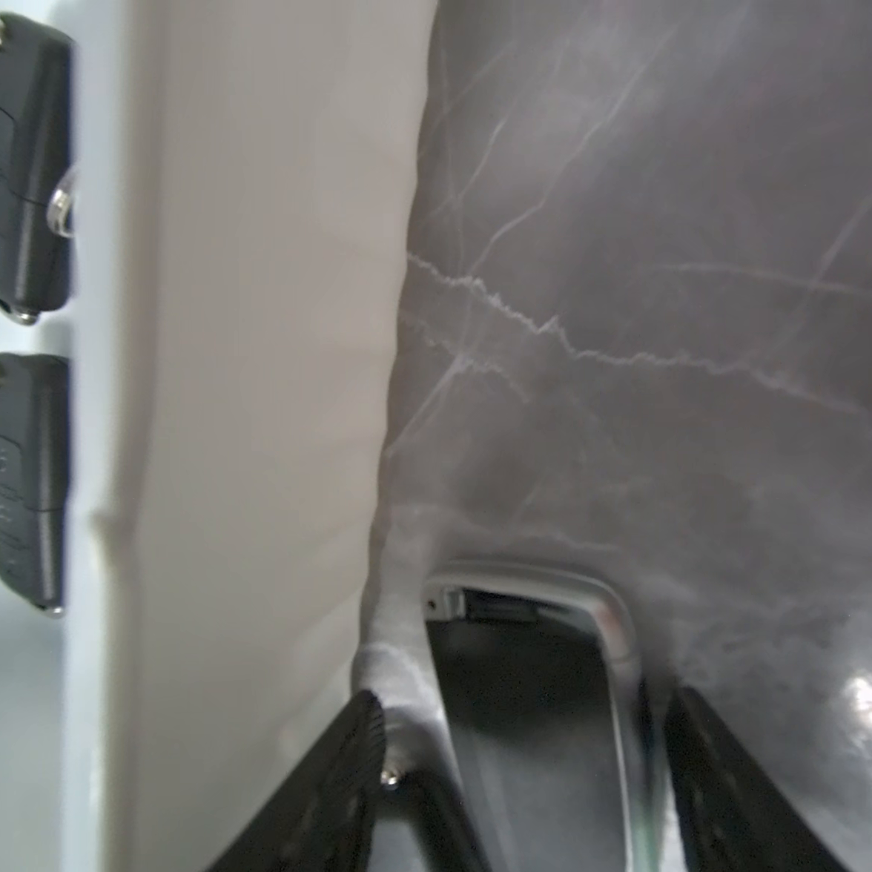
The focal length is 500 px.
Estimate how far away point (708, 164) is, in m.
0.082
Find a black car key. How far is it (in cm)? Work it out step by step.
Pixel: (26, 381)
Endpoints: (25, 355), (25, 598)
Apparent size = 598 - 355 = 243 px
Real size ~ 6.2 cm
Depth = focal length * real size / apparent size = 500 * 6.2 / 243 = 12.8 cm
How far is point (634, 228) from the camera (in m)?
0.087
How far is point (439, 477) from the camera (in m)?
0.105
